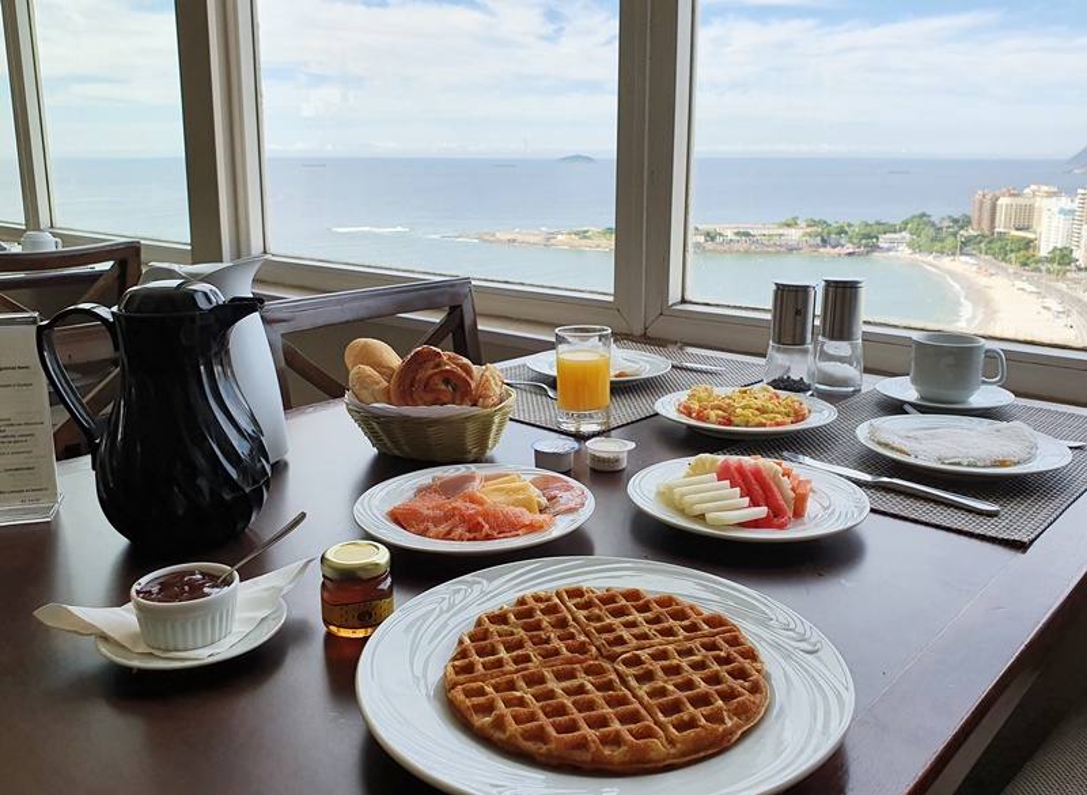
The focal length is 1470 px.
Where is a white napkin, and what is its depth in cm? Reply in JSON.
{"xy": [129, 628], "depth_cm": 98.1}
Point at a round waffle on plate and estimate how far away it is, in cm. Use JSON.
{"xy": [606, 678], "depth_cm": 94.4}
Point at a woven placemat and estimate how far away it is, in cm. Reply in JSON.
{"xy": [636, 390], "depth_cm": 166.5}
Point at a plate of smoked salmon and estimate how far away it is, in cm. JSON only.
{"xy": [474, 507], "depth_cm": 115.4}
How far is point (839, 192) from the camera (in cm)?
201.8
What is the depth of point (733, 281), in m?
2.15
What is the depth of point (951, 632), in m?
1.01
